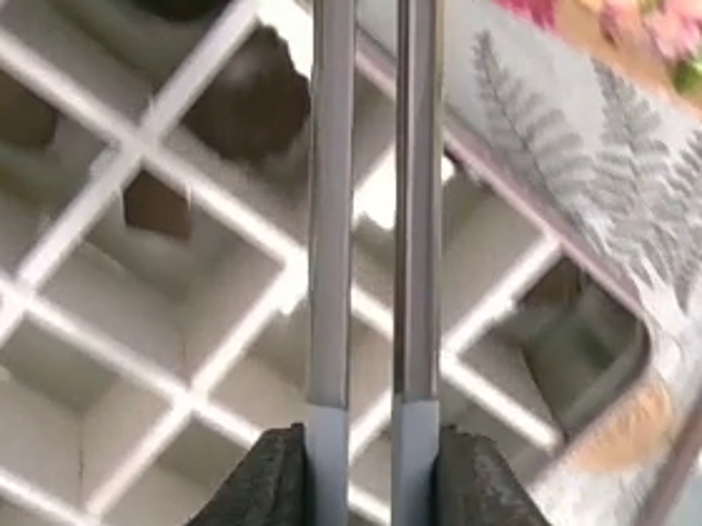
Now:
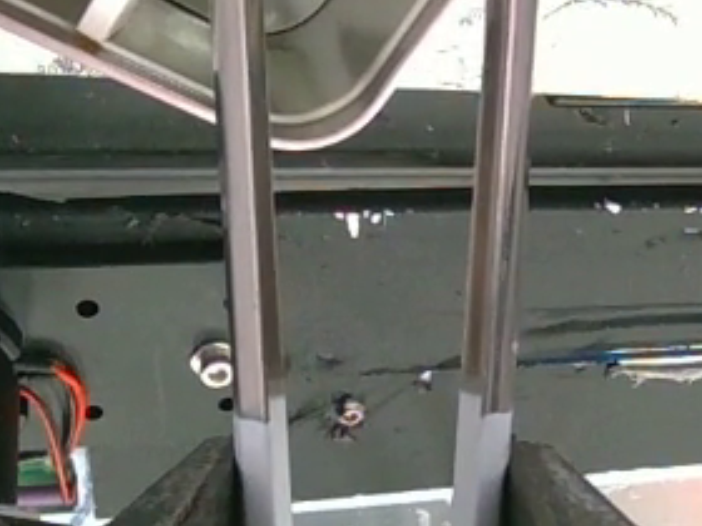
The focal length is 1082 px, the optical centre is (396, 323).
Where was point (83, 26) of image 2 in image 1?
out of view
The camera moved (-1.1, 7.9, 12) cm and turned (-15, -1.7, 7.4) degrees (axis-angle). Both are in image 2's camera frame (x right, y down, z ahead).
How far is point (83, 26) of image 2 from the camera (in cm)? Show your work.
Same point in image 1: out of view, so can't triangulate
Depth by eye ≈ 20.3 cm
